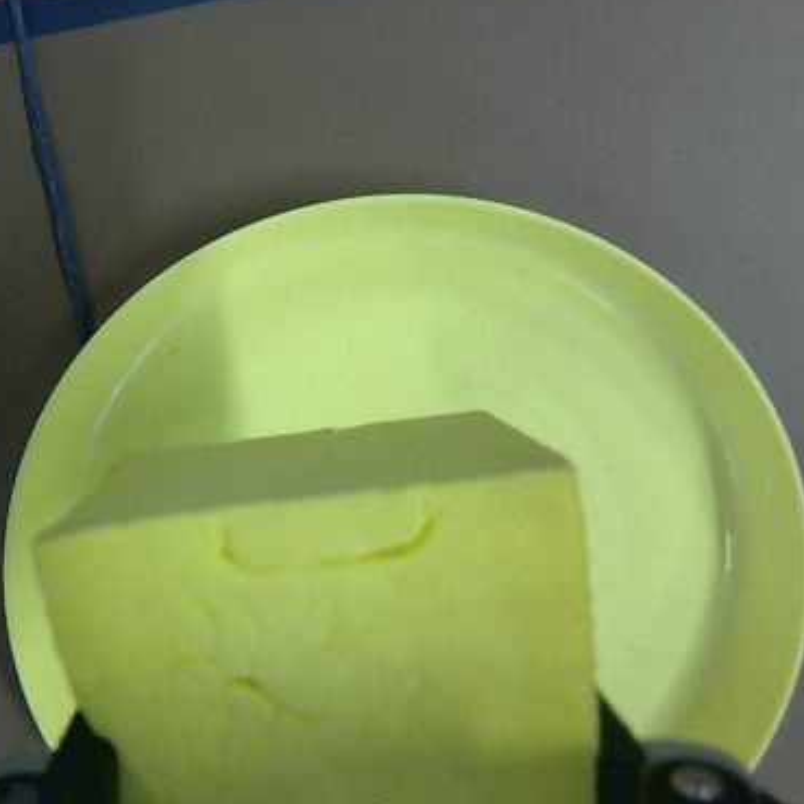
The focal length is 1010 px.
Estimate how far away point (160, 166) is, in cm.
24.1
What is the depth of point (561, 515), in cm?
11.4
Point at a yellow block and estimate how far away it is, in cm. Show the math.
Position in the image: (321, 630)
Opposite edges: (61, 657), (590, 624)
Size in the image = √((590 - 61)² + (657 - 624)²) = 530 px
Real size ≈ 6.2 cm
Depth = focal length · real size / size in the image = 1010 · 6.2 / 530 = 11.8 cm
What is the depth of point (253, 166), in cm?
24.0
